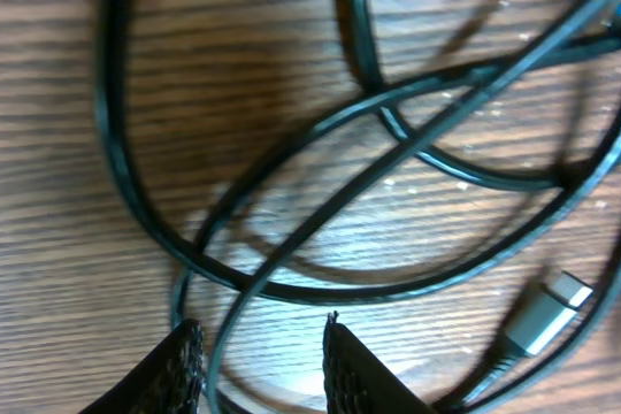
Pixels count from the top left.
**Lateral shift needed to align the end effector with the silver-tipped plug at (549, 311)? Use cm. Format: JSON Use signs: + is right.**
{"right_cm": 9}

